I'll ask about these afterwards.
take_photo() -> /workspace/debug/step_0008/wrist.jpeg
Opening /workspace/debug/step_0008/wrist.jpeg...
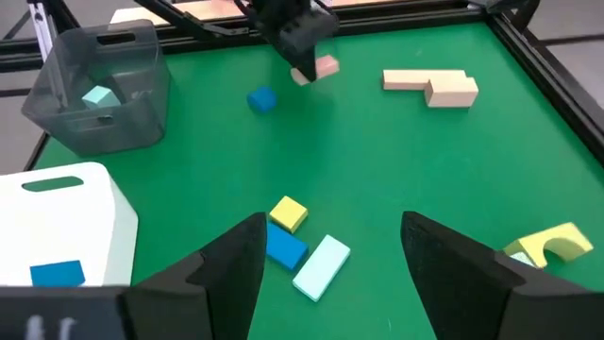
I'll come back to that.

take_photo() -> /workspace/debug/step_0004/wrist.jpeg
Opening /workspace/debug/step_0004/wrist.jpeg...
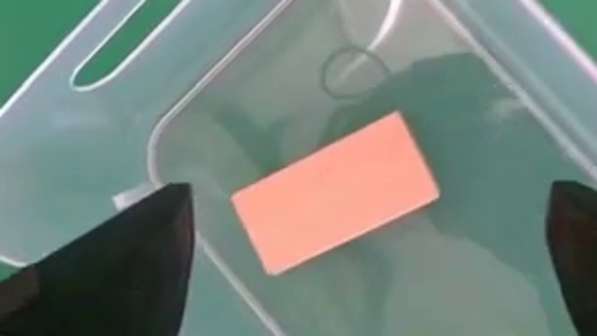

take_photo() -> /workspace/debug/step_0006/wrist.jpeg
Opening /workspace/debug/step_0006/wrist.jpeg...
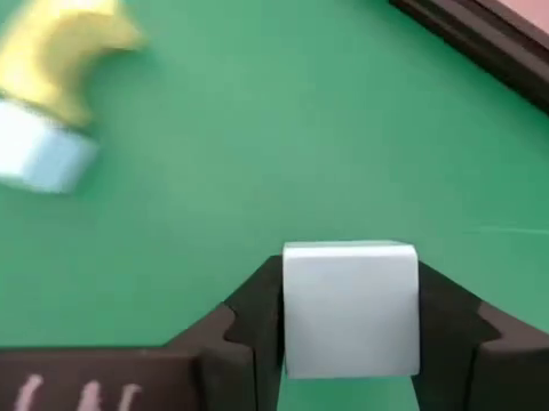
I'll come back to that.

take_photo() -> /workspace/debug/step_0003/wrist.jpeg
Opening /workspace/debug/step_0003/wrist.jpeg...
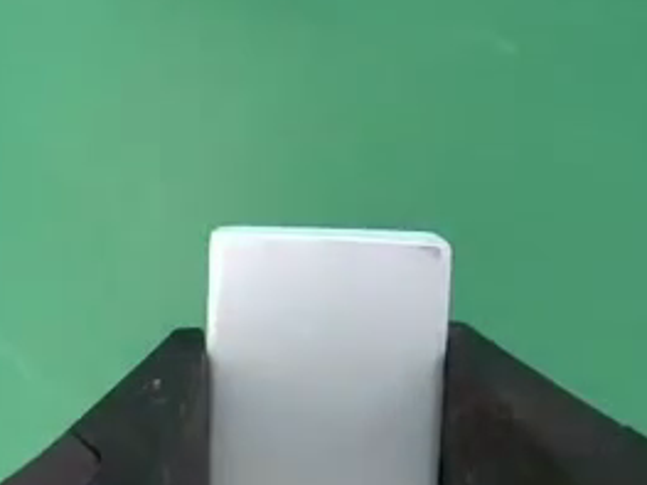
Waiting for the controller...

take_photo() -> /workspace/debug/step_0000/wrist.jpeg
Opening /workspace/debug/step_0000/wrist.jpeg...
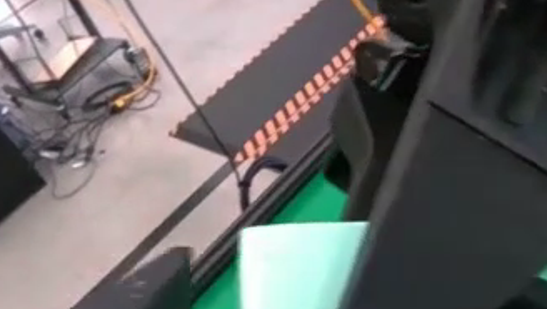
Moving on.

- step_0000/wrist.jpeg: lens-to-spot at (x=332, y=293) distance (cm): 8.0
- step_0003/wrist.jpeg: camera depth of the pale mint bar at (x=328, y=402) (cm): 9.4
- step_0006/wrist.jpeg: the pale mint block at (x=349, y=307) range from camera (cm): 8.1
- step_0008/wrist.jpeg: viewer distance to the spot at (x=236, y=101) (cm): 46.1
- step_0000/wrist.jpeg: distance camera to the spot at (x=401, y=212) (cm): 6.1
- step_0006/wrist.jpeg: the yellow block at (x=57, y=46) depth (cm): 17.3
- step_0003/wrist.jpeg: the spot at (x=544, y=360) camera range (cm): 26.2
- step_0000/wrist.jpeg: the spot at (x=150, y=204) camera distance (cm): 198.3
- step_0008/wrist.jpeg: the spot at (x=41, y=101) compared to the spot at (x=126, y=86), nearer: spot at (x=41, y=101)
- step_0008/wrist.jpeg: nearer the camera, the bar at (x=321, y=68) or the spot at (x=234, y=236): spot at (x=234, y=236)
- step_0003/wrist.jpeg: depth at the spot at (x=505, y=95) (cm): 26.5
